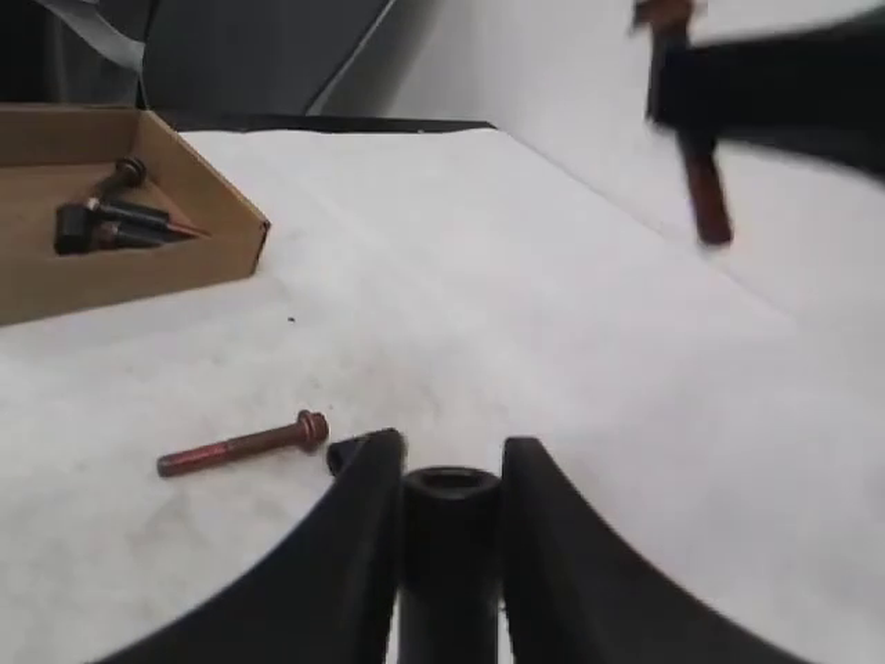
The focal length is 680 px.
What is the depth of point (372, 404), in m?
0.368
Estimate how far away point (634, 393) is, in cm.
46.2
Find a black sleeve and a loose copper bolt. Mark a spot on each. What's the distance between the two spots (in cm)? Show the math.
Black sleeve: at (450, 519), depth ≈ 10.0 cm
Loose copper bolt: at (242, 446), depth ≈ 30.6 cm
Difference in the image plane ≈ 9.6 cm
Depth difference = 30.6 − 10.0 = 20.6 cm
Total distance = √(difference in the image plane² + depth difference²) = √(9.6² + 20.6²) = 22.7 cm
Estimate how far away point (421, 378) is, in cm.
40.0
